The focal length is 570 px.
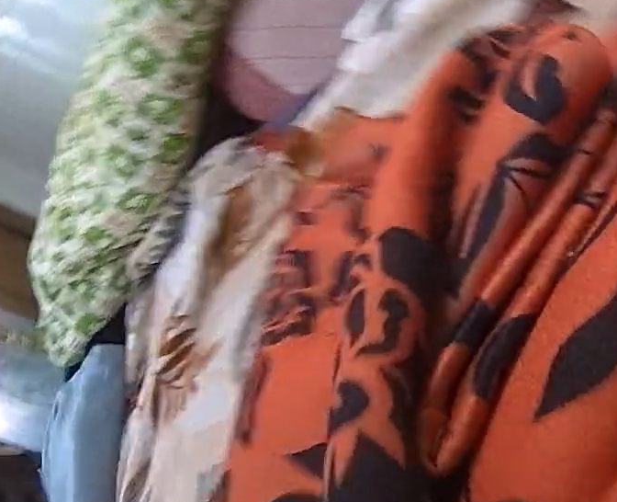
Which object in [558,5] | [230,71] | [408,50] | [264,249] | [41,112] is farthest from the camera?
[41,112]

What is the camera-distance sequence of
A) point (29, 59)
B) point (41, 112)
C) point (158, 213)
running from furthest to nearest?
point (41, 112) → point (29, 59) → point (158, 213)

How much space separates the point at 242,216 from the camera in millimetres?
526

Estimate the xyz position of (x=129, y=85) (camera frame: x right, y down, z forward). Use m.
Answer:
(-0.179, -0.160, 0.516)

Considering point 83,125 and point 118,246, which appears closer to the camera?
point 83,125

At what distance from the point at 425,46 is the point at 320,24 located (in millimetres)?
146

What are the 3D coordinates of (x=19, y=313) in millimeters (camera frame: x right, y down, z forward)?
(-700, 118, 1220)

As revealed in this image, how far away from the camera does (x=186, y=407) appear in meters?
0.478

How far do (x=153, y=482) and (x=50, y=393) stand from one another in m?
0.860

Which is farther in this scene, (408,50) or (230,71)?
(230,71)

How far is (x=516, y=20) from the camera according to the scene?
299 mm

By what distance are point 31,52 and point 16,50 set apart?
0.127ft

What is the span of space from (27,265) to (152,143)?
890mm

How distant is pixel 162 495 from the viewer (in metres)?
0.454

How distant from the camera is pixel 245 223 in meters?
0.525

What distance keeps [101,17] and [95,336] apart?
1.349ft

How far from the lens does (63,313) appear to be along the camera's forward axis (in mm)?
719

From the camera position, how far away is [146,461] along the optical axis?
51.8cm

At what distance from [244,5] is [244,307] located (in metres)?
0.278

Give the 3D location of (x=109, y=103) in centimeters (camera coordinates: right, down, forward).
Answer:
(-20.6, -15.0, 53.5)

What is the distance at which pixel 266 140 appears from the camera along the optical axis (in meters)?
0.528

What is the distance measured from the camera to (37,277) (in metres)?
0.714

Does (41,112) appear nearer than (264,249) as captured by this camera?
No
